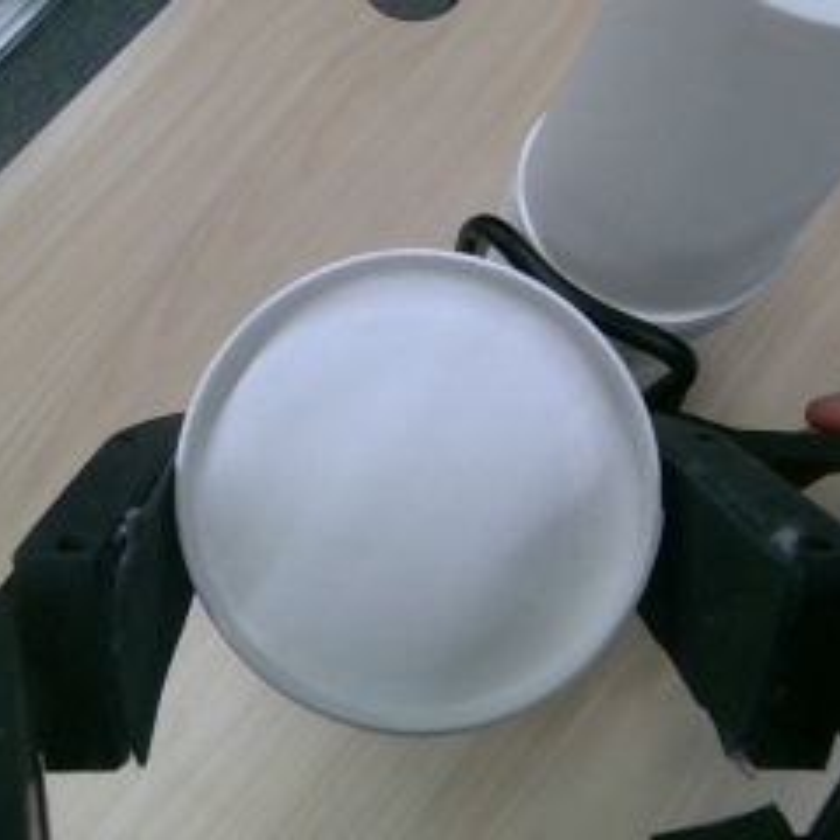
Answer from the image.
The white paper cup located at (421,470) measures 0.06 m across.
